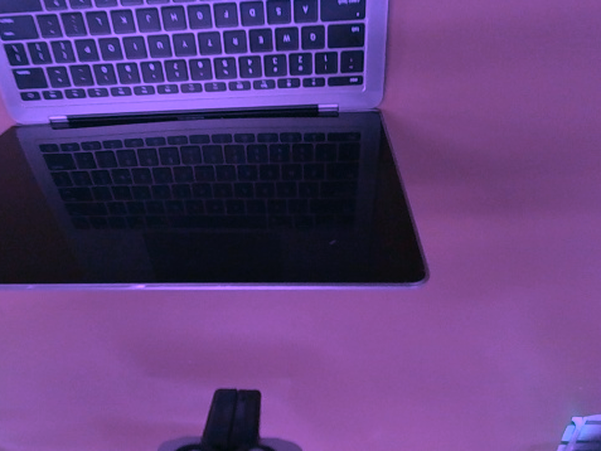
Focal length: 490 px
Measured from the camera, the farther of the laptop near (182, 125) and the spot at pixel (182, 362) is the spot at pixel (182, 362).
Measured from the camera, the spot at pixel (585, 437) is 60.1 cm away.
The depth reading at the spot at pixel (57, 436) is 62.4 cm.
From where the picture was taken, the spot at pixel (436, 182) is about 42.3 cm away.
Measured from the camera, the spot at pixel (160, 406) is 58.3 cm away.
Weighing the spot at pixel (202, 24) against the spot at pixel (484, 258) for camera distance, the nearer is the spot at pixel (202, 24).
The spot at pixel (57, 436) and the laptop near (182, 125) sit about 49.6 cm from each other.
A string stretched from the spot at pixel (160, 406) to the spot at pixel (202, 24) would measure 44.7 cm.
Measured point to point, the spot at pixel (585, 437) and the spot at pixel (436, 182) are 41.5 cm apart.
